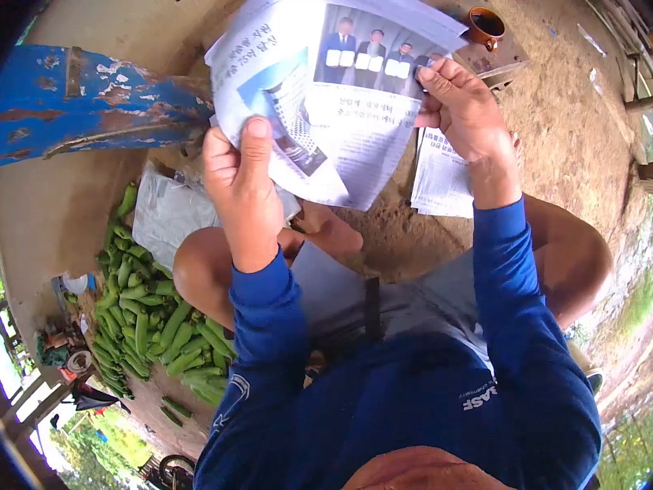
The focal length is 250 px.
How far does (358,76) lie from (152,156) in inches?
32.97

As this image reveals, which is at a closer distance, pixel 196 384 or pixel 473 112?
pixel 473 112

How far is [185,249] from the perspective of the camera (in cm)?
33.2

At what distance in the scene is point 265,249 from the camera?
0.806 feet

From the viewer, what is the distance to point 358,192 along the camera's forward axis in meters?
0.294

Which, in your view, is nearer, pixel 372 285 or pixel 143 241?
pixel 372 285

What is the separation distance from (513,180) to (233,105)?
0.301 metres

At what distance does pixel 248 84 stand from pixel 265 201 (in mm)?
103

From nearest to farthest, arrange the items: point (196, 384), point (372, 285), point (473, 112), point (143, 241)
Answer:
point (473, 112) → point (372, 285) → point (143, 241) → point (196, 384)

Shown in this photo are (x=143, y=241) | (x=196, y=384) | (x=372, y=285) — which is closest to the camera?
(x=372, y=285)

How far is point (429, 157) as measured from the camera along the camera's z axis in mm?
626

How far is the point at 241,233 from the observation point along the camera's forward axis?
0.222m

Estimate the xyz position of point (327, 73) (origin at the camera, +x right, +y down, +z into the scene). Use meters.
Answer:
(-0.002, -0.176, 0.215)

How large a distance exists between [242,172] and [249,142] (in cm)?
2.8

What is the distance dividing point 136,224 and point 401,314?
37.90 inches

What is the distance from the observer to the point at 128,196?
759 mm

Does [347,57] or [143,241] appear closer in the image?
[347,57]

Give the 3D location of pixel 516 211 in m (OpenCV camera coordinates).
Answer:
(0.238, -0.044, 0.248)

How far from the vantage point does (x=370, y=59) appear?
0.665 ft

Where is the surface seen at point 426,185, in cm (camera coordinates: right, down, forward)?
(27.8, -17.0, 65.5)

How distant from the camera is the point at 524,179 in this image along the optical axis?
589mm

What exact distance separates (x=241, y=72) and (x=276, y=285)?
0.774 feet

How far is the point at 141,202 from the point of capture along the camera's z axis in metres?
0.739
